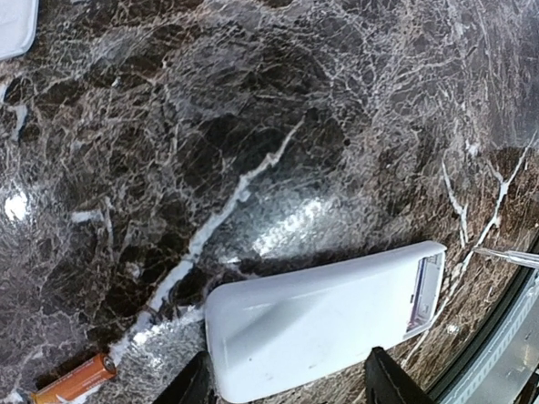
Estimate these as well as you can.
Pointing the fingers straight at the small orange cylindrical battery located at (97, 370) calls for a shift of 71 millimetres to the left and 8 millimetres down.
